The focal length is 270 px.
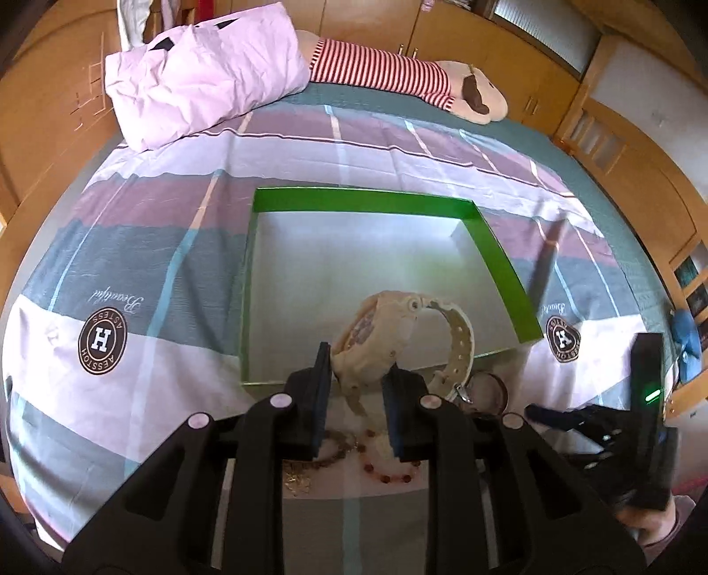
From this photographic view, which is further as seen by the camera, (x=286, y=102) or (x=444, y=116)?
(x=444, y=116)

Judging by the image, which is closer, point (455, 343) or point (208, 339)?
point (455, 343)

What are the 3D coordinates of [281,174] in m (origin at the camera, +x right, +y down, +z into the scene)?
(-0.117, -0.173, 0.404)

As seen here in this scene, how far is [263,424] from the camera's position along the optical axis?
2.59 inches

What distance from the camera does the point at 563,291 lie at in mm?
382

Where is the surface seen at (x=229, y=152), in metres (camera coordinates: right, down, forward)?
(-0.223, -0.232, 0.414)

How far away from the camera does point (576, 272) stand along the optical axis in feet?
1.39

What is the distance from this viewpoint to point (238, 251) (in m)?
0.30

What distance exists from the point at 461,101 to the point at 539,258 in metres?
0.71

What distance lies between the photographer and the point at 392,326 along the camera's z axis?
0.316 feet

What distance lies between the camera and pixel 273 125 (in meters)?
0.50

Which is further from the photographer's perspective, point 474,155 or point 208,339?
point 474,155

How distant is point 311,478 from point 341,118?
0.68 metres

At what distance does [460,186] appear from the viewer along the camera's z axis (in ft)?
1.60

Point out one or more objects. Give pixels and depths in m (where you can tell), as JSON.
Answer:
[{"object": "cream watch", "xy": [376, 336], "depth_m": 0.097}, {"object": "brown ring-shaped bangle", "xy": [491, 389]}, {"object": "pink pillow", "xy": [204, 75], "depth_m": 0.383}, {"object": "striped plush toy", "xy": [398, 75], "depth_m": 0.758}, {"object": "green box", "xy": [496, 250], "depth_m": 0.293}, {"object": "red bead bracelet", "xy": [394, 473]}]

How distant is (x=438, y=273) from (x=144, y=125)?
595mm

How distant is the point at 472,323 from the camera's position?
0.30 metres

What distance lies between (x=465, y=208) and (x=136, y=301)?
432mm
